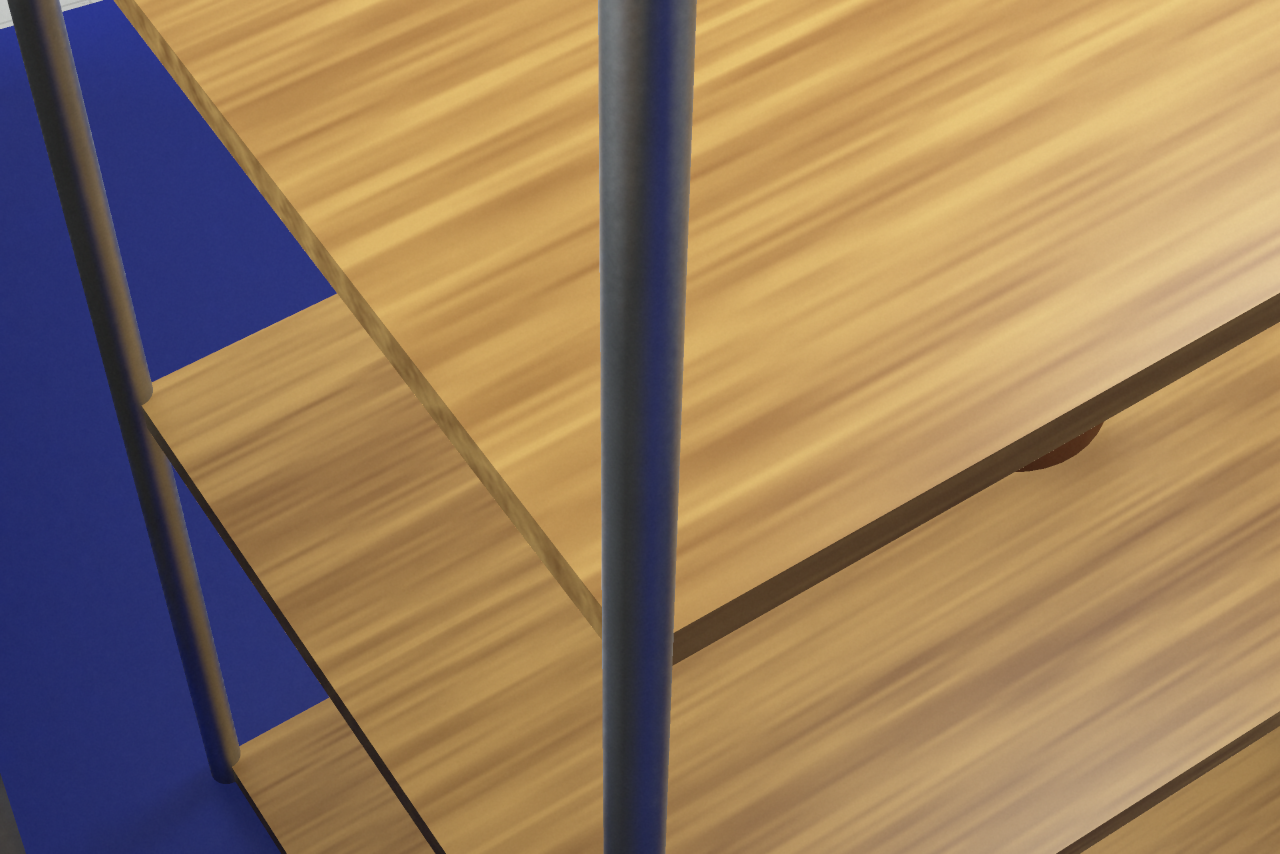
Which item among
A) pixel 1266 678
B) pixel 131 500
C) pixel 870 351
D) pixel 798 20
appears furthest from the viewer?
pixel 131 500

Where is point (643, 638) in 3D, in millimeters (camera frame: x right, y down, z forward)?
(1, 34, 404)

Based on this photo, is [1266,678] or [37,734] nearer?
[1266,678]

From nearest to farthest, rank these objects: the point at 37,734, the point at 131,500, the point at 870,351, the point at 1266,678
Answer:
the point at 870,351 → the point at 1266,678 → the point at 37,734 → the point at 131,500

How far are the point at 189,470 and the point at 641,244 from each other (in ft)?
1.300

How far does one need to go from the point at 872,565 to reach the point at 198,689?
0.267 m

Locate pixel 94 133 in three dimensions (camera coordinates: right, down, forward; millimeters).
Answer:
(-236, -127, 1080)

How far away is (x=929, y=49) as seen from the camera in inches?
19.88

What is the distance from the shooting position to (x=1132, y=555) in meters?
0.686

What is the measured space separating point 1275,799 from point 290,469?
0.386m

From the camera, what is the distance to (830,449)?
445mm

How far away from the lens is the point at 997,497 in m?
0.697

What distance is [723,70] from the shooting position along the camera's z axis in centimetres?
50.1

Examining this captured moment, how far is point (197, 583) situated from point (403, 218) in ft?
1.128

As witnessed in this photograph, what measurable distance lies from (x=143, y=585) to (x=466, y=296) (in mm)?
507

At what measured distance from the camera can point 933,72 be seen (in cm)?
50.1

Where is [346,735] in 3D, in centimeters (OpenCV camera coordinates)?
(-10.5, 11.0, 89.1)

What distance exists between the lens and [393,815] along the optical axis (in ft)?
2.860

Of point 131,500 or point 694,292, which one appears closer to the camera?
point 694,292

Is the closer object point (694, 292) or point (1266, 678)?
point (694, 292)

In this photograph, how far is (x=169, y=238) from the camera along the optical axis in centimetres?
104.4

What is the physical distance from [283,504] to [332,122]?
22.1 centimetres

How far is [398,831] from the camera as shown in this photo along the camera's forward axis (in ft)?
2.848
